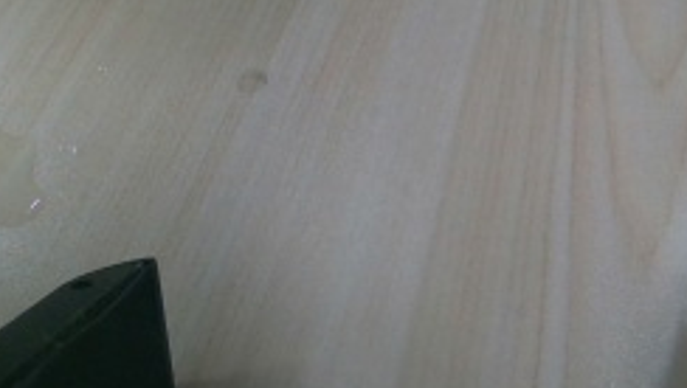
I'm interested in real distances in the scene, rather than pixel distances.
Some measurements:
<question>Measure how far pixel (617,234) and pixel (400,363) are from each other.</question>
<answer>1.8 inches.</answer>
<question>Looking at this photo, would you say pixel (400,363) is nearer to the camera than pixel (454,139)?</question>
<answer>Yes.</answer>
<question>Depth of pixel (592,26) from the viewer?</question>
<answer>5.1 inches.</answer>
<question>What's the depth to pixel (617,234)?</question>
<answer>4.1 inches.</answer>
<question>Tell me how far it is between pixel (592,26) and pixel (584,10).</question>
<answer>0.2 inches.</answer>
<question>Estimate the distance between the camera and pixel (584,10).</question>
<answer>5.2 inches.</answer>
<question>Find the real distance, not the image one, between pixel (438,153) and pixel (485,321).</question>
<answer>1.4 inches.</answer>
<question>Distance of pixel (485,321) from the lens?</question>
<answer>3.8 inches.</answer>
